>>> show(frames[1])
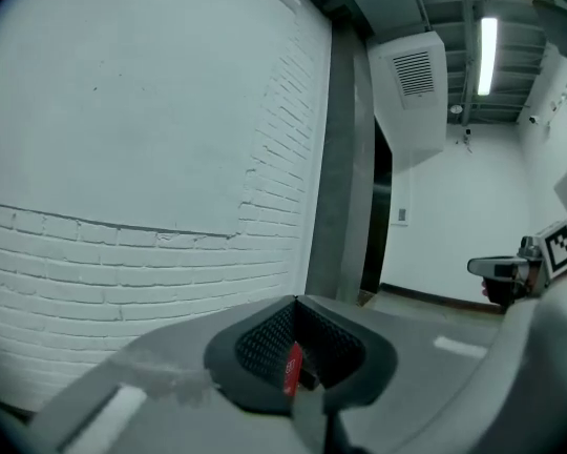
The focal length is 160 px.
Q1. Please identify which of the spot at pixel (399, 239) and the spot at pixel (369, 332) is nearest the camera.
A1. the spot at pixel (369, 332)

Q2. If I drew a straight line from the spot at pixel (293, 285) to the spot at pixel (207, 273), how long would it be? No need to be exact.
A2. around 49 centimetres

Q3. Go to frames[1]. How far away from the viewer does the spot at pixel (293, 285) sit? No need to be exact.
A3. around 87 centimetres

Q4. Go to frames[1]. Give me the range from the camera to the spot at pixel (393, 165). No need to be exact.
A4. around 238 centimetres

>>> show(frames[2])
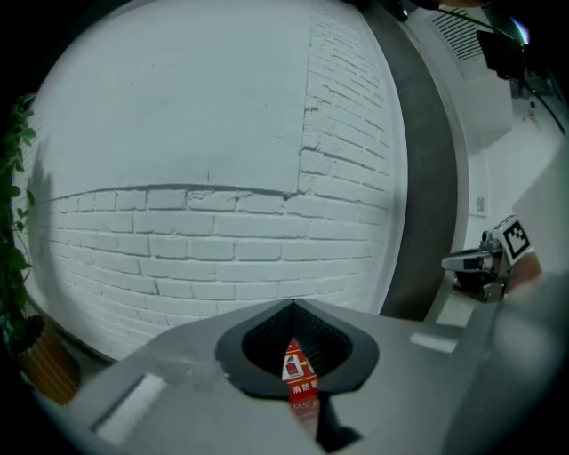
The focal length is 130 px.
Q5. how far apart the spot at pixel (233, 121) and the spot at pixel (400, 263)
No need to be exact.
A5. around 73 centimetres

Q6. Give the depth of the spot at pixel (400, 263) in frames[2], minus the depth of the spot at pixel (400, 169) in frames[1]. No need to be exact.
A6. -187 centimetres

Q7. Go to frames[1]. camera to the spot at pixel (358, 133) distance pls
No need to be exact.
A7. around 76 centimetres

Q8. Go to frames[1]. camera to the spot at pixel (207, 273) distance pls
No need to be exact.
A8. around 54 centimetres

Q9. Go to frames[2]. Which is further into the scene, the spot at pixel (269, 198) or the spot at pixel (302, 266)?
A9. the spot at pixel (302, 266)

